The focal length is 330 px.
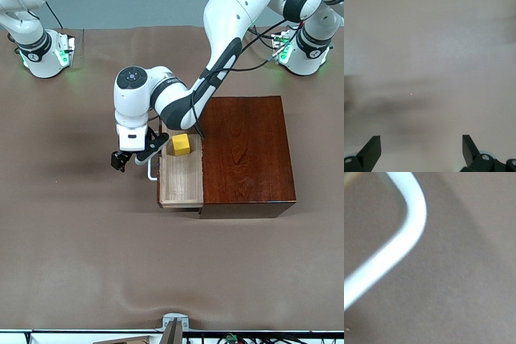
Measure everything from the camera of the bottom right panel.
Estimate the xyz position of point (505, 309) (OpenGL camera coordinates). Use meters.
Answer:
(0.066, -0.046, -0.293)

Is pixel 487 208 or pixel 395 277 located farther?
pixel 487 208

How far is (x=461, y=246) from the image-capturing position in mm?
281

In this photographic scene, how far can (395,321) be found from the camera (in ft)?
0.868

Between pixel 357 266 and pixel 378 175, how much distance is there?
0.072 meters

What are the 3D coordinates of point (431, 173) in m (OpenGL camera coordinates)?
(0.001, 0.067, -0.273)

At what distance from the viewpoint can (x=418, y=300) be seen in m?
0.270

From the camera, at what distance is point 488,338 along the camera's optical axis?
0.289 m

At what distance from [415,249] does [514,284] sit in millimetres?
95

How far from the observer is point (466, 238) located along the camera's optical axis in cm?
28.2

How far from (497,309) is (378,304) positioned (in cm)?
10.6

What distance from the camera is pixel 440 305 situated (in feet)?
0.906

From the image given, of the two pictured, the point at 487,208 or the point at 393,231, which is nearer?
the point at 393,231

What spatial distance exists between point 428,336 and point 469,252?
0.079m

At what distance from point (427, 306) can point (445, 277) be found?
0.028m

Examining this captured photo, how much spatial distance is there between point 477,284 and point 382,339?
0.093 m

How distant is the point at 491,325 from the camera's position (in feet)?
0.950

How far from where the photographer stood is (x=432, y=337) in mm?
274

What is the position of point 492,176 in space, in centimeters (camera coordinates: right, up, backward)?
(5.2, 6.7, -28.9)

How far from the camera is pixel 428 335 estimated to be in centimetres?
27.3
